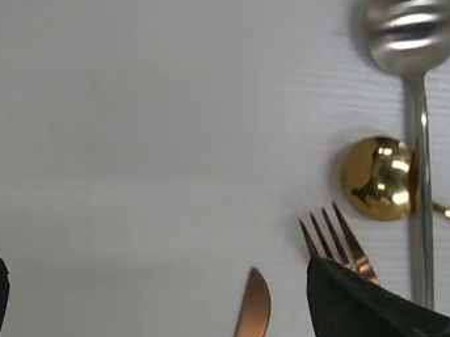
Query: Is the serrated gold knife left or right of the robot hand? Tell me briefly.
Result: Going by the photo, right.
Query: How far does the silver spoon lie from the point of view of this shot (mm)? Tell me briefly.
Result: Close to 229 mm.
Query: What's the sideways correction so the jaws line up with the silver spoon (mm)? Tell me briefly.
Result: Just about 117 mm right.
